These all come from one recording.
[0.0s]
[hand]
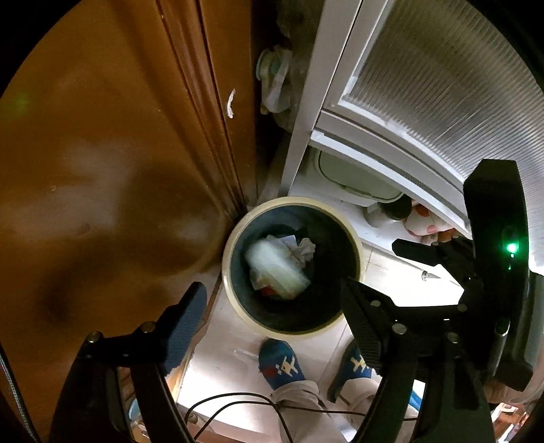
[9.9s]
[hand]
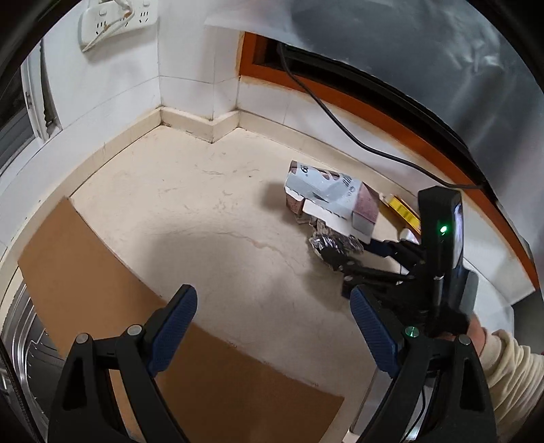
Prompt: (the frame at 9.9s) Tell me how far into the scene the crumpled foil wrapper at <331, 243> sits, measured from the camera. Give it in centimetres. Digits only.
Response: 24.6

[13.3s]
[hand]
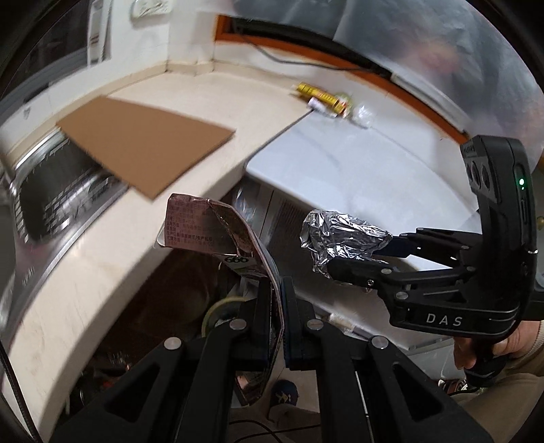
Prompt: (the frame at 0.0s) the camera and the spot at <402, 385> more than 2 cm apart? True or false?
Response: true

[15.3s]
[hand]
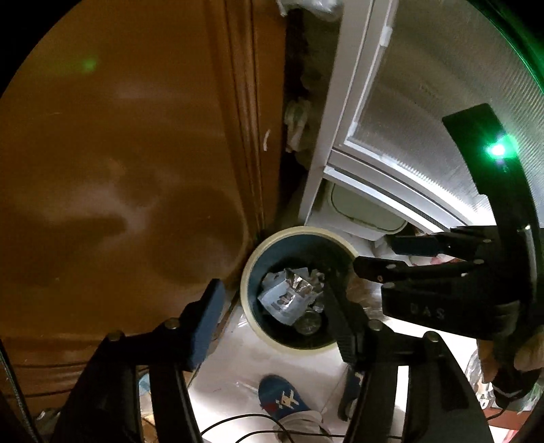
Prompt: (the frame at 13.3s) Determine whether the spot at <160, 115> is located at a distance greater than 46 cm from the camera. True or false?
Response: false

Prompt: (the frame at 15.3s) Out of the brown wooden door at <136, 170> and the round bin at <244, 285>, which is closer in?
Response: brown wooden door

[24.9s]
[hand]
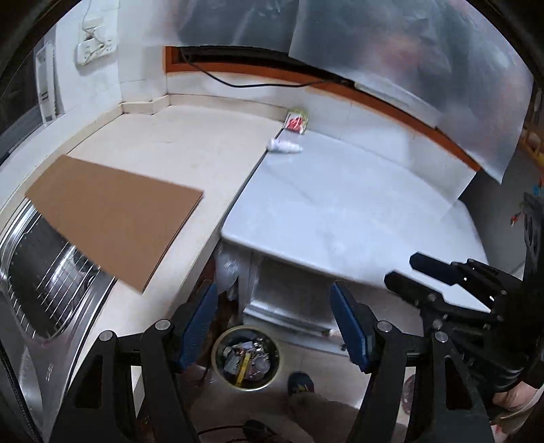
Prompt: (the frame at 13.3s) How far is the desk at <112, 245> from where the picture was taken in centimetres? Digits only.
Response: 16.3

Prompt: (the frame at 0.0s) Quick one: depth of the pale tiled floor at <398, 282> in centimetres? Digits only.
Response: 56.0

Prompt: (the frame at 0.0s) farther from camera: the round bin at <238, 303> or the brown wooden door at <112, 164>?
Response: round bin

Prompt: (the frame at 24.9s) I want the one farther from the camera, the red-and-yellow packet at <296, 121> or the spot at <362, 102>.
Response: red-and-yellow packet at <296, 121>

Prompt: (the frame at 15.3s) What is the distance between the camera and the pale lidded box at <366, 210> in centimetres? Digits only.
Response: 36.1

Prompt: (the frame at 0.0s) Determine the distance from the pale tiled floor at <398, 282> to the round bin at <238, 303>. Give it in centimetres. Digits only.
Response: 52.2

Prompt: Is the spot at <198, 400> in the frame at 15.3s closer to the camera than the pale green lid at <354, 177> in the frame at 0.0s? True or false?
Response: false

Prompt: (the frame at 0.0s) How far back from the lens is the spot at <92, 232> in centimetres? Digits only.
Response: 6.6

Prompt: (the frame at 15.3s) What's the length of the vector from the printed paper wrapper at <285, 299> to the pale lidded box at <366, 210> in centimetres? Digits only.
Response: 27.2

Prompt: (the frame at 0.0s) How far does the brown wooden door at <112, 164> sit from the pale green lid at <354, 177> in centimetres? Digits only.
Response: 33.4

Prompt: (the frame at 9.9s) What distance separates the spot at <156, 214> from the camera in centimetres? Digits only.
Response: 26.1

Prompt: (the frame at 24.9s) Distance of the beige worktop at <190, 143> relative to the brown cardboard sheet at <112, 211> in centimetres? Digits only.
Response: 21.8

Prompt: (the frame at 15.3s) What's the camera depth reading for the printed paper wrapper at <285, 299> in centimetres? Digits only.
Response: 47.6

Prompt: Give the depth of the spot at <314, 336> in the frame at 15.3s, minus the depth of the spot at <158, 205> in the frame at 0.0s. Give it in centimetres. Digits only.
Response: 29.6

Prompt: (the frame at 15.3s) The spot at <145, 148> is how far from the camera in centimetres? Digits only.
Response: 8.9

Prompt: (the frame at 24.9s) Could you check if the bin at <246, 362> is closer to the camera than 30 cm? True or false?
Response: false

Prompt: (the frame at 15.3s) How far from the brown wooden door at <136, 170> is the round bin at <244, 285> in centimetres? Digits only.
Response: 28.7

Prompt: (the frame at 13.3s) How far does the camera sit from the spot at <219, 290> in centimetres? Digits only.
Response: 66.5

